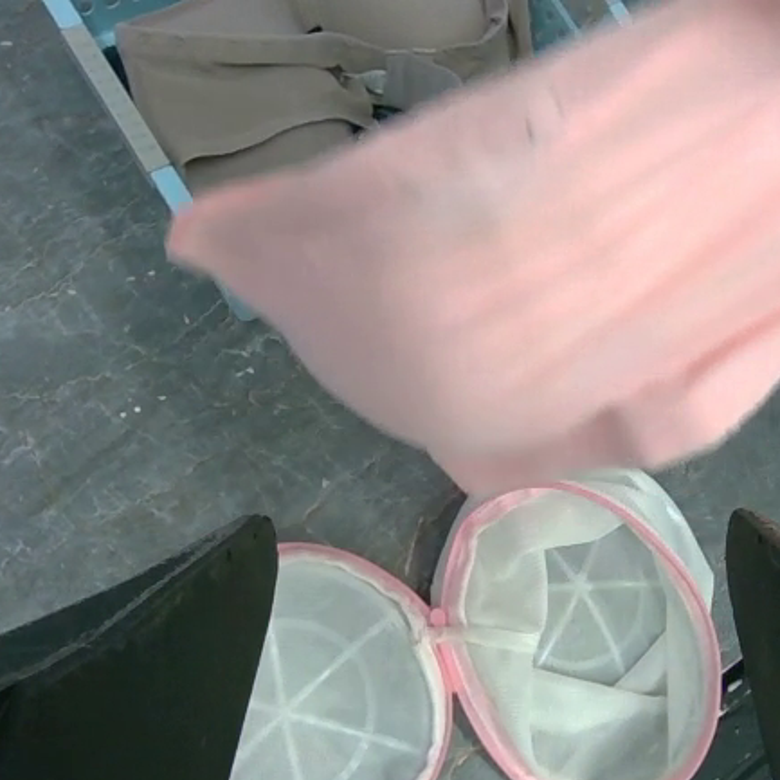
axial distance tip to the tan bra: 31.4 centimetres
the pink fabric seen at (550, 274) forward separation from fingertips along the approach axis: 9.7 centimetres
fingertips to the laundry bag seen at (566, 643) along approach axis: 10.3 centimetres
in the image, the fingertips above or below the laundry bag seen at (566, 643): above
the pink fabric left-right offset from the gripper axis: right 1.5 centimetres
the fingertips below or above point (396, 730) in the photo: above
